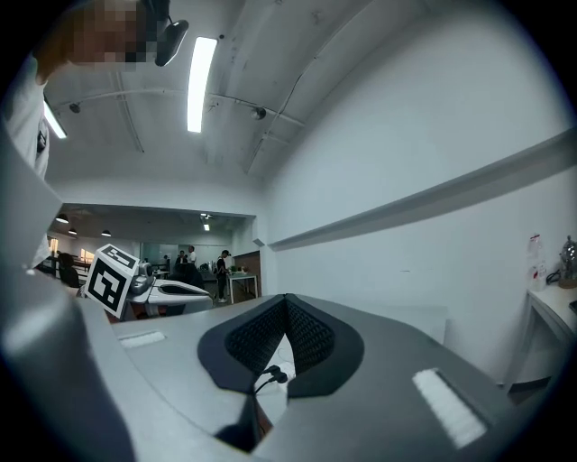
Question: Which object, the surface at <330, 117> or the surface at <289, 270>, has more distance to the camera?
Answer: The surface at <289, 270>.

Question: Does the surface at <173, 237> lie beyond 9.6 feet of the camera?
Answer: Yes.

Question: how far between the surface at <241, 252> and the surface at <173, 237>
Answer: 9.2 feet.

Question: Seen from the camera, which is farther off, the surface at <276, 261> or the surface at <211, 253>?
Answer: The surface at <211, 253>.

Question: For this image, is the surface at <214, 153> less than 4 feet away from the camera?
Answer: No.

Question: camera to the surface at <241, 252> distance pls
Answer: 16.1 feet.

Question: how far apart the surface at <276, 261> and the surface at <330, 117>
Answer: 8.6 feet.

Question: Work out how far the surface at <211, 253> is from the surface at <214, 153>.
Answer: 12.7 feet.

